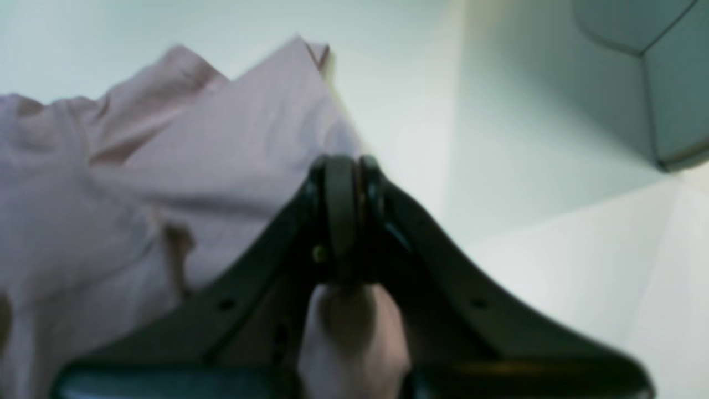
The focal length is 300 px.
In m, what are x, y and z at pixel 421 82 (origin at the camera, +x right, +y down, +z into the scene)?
(0.047, -0.085, 0.220)

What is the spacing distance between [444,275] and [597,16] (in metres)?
0.32

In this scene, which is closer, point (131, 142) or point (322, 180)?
point (322, 180)

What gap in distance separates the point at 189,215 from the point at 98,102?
93 mm

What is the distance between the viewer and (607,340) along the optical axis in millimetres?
178

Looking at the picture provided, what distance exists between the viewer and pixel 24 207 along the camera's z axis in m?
0.16

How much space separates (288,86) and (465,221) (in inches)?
5.55

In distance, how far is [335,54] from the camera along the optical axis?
0.22 meters

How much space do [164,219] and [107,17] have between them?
0.16 m

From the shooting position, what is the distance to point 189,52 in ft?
0.66

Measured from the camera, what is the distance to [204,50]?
21.0cm

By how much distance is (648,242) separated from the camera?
199mm

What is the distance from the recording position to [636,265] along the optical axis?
7.62 inches

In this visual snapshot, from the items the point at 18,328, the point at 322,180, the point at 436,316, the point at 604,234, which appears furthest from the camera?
the point at 604,234

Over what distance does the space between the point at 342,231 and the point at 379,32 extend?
193mm

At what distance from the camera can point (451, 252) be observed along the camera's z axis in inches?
2.84

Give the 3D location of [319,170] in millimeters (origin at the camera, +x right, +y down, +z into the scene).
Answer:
(-12, -10, 103)

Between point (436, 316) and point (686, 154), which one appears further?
point (686, 154)

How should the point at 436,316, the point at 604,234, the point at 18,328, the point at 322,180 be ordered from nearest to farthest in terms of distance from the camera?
the point at 436,316
the point at 322,180
the point at 18,328
the point at 604,234

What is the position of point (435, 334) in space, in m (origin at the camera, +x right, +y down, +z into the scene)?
(0.018, 0.030, 0.067)

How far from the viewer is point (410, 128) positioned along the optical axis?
207 millimetres

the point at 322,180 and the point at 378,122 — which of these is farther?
the point at 378,122

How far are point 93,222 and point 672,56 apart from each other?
15.37 inches
